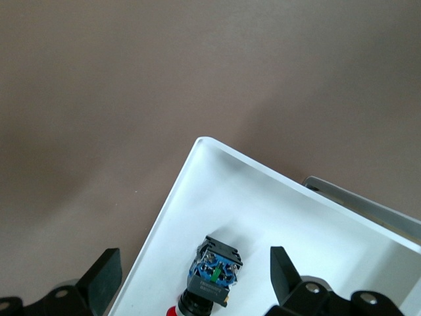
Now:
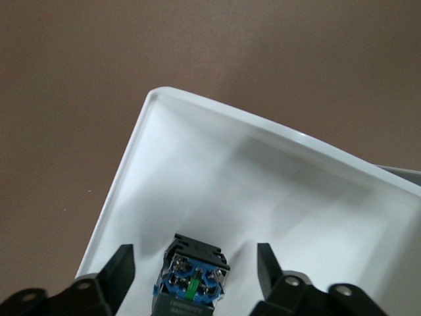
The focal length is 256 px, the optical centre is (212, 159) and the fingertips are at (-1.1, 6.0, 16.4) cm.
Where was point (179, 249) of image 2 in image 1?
[209, 247]
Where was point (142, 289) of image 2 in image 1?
[180, 271]
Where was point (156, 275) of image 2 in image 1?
[191, 262]
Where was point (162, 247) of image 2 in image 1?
[195, 243]
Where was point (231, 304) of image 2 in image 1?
[241, 288]
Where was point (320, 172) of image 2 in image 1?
[323, 207]
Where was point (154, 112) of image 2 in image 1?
[199, 150]
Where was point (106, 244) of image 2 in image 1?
[158, 238]
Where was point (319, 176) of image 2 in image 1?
[322, 209]
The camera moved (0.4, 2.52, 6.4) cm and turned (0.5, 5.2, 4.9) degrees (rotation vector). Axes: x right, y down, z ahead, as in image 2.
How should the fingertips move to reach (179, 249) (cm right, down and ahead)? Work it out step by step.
Same point in image 1: (209, 247)
Lens distortion: small, but the point shifts too little to triangulate reliably
Depth by eye ~ 14.7 cm
Right of the camera = (x - centre x) * depth / focal length = (179 - 212) * 14.7 / 256 = -1.9 cm
Down from the camera = (y - centre y) * depth / focal length = (249 - 159) * 14.7 / 256 = 5.2 cm
From the fingertips = (right, down, depth) - fingertips = (-1.9, 5.2, 14.7) - (-1.1, 6.0, 16.4) = (-0.8, -0.8, -1.7) cm
Between the fingers? yes
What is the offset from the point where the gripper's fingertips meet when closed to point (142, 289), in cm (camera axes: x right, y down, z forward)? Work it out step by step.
Same point in image 1: (180, 271)
Lens distortion: small
Corrected for the turn = (180, 271) rotated by (-0.5, -5.2, -4.9) degrees = (166, 279)
Parallax in x = 166 - 142 = 24 px
Pixels from centre = 166 - 212 = -46 px
Depth = (focal length * move right - pixels from centre * move ahead) / parallax = (256 * 0.4 - (-46) * 6.4) / 24 = (102.4 - (-294.4)) / 24 = 396.8 / 24 = 16.5 cm
Right of the camera = (x - centre x) * depth / focal length = (142 - 212) * 16.5 / 256 = -4.5 cm
Down from the camera = (y - centre y) * depth / focal length = (289 - 159) * 16.5 / 256 = 8.4 cm
From the fingertips = (right, down, depth) - fingertips = (-4.5, 8.4, 16.5) - (-1.1, 6.0, 16.4) = (-3.4, 2.4, 0.1) cm
Between the fingers? no
